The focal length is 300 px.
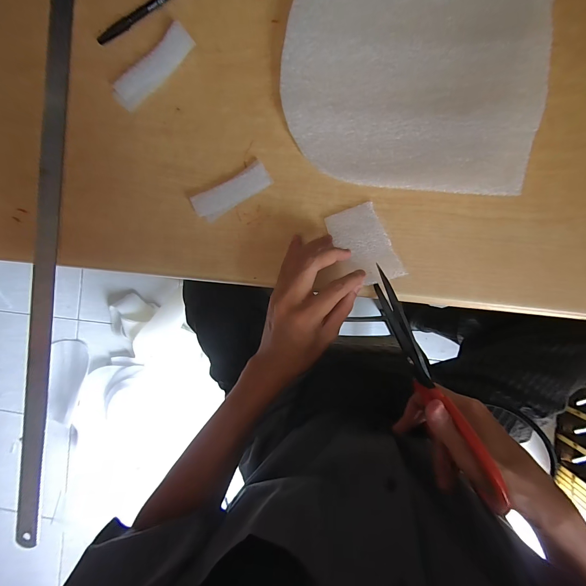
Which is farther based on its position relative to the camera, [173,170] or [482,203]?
[173,170]

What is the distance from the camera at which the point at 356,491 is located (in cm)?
28.3

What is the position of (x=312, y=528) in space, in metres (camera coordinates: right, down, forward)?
(0.015, 0.185, 0.233)

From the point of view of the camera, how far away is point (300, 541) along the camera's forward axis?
218mm

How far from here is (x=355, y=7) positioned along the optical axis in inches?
12.25

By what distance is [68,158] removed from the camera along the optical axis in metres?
0.36

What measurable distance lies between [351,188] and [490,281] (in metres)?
0.17

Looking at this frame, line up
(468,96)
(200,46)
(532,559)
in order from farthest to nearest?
(200,46) → (468,96) → (532,559)

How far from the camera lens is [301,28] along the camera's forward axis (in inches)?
12.35

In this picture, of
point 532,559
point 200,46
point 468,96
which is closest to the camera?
point 532,559

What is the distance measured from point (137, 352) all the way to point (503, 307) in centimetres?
108.8

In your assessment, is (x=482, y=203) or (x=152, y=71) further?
(x=152, y=71)

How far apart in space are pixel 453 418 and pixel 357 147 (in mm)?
274

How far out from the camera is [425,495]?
0.27m

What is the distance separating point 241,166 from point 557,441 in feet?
4.37

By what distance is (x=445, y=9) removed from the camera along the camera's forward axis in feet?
1.01

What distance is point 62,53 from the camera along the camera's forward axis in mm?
354

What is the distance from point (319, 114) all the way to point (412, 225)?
0.503ft

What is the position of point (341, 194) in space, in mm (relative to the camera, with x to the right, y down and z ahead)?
(52, -104, 321)

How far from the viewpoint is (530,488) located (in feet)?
0.74

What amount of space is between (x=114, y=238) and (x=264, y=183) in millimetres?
183

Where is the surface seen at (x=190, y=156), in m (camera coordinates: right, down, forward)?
(-0.117, -0.155, 0.346)

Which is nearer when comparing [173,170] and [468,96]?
[468,96]
